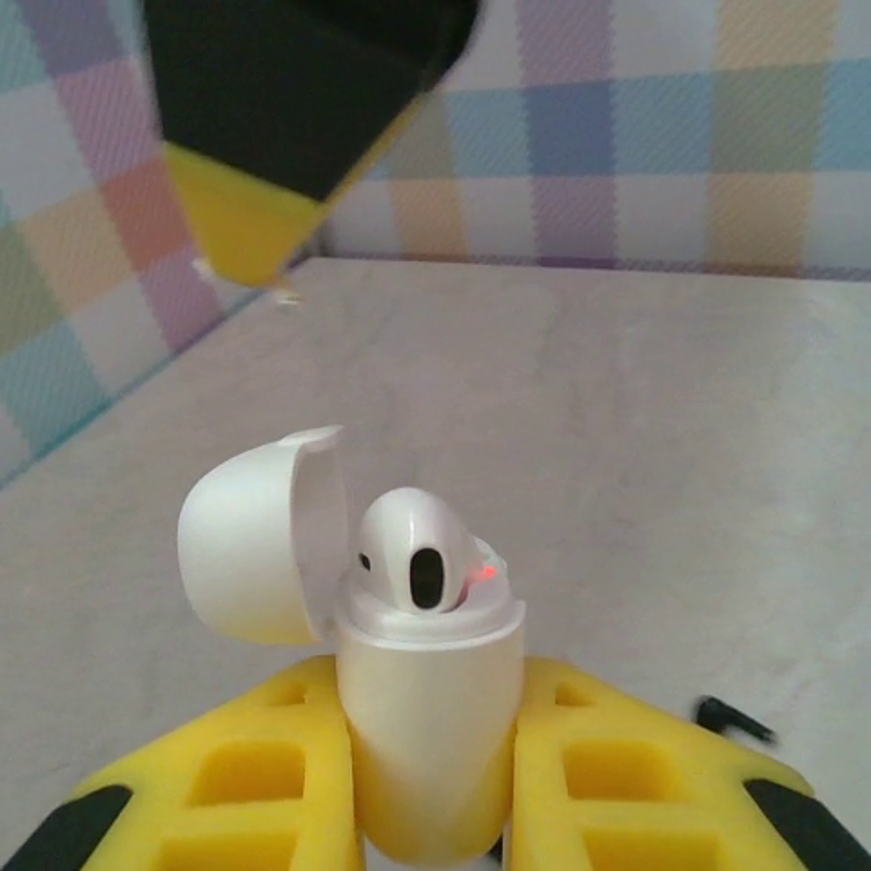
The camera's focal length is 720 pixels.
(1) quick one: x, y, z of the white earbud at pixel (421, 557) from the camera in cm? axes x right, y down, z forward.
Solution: (-0.1, 1.2, 7.0)
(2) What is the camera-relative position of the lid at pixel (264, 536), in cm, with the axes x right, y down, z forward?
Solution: (-1.5, 0.9, 6.7)
